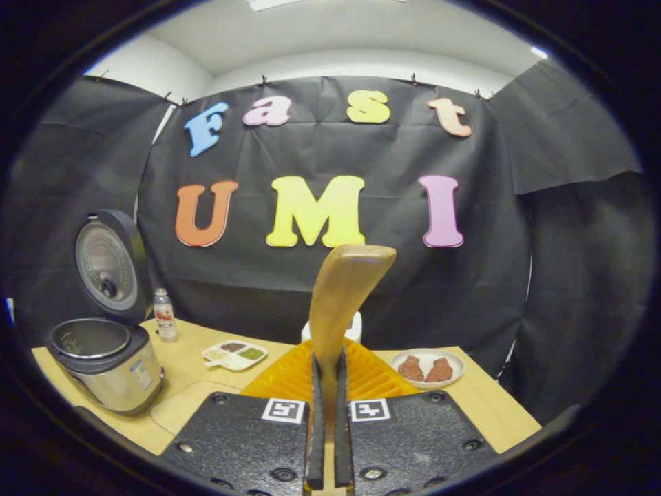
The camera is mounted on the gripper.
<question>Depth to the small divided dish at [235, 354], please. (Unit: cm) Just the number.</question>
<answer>49.6</answer>
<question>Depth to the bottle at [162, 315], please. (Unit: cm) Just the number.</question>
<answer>48.0</answer>
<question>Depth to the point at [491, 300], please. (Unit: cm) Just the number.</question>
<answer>67.9</answer>
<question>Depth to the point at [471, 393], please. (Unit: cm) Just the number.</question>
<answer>30.2</answer>
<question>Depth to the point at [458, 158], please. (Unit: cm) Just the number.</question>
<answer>71.5</answer>
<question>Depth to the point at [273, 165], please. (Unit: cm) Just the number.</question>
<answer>78.8</answer>
